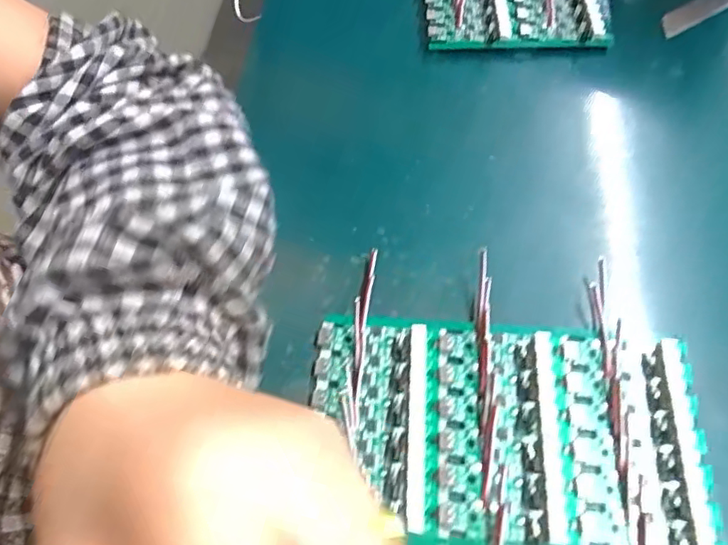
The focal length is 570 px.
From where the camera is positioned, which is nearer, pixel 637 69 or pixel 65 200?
pixel 65 200

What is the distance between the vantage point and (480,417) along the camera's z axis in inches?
11.23

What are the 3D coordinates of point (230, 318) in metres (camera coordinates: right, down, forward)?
(-0.050, 0.017, 0.213)

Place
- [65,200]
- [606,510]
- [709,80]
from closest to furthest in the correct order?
1. [65,200]
2. [606,510]
3. [709,80]

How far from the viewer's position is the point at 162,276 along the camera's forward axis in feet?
0.63

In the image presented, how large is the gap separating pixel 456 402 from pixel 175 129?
188 mm

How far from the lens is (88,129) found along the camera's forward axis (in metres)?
0.24

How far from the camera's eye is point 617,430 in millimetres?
279

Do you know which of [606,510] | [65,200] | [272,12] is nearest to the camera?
[65,200]

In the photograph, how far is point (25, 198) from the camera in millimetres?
249

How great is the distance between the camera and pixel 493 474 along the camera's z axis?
0.902 ft

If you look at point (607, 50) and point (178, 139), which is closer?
point (178, 139)

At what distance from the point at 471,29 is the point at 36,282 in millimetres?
317

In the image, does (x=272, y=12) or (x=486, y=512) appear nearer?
(x=486, y=512)

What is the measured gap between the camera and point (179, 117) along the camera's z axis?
0.25 meters

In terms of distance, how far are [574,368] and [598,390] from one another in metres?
0.01

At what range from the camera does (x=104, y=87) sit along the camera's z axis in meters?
0.26

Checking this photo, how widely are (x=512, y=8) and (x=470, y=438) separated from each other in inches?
11.42

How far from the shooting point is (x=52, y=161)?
0.24 metres

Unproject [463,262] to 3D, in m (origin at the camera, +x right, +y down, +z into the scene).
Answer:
(0.056, -0.006, 0.322)

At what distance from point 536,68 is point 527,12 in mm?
45

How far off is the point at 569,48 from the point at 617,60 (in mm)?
34

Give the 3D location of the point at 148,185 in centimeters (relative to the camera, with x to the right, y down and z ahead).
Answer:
(-9.0, -3.7, 23.5)
